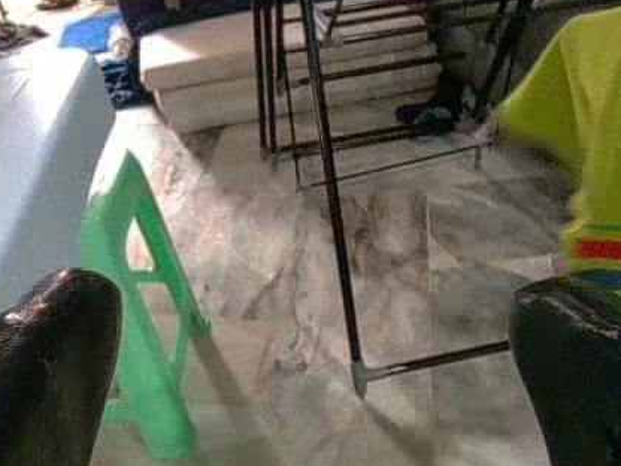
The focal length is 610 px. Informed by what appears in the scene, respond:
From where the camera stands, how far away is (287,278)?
1110 mm

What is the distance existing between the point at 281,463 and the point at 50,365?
812mm

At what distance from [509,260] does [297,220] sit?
0.42 meters

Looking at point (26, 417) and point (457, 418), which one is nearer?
point (26, 417)

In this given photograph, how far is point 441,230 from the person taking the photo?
1197mm

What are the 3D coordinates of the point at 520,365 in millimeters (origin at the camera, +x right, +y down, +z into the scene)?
(34, 22, 100)

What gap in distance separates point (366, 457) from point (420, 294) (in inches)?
13.11

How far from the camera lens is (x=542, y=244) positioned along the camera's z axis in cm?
114.6

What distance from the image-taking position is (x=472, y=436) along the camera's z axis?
0.83m

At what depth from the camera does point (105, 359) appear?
0.09 m

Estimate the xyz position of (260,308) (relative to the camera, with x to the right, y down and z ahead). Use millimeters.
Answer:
(-87, 134, 1055)

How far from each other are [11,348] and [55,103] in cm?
23.4

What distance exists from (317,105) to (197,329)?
1.452 ft

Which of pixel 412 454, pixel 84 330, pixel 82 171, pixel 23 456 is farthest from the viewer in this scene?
pixel 412 454

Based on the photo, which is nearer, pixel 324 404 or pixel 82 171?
pixel 82 171

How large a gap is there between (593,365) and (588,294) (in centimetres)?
1.4

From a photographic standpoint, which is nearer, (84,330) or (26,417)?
(26,417)

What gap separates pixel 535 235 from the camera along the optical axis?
116.7cm

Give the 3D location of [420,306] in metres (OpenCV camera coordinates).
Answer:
(0.187, 0.128, 1.037)

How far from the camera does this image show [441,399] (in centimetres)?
88.5

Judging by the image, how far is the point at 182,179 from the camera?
1.41 meters

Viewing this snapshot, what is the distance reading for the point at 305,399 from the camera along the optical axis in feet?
2.95

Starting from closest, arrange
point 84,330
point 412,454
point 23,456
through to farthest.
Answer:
point 23,456 → point 84,330 → point 412,454
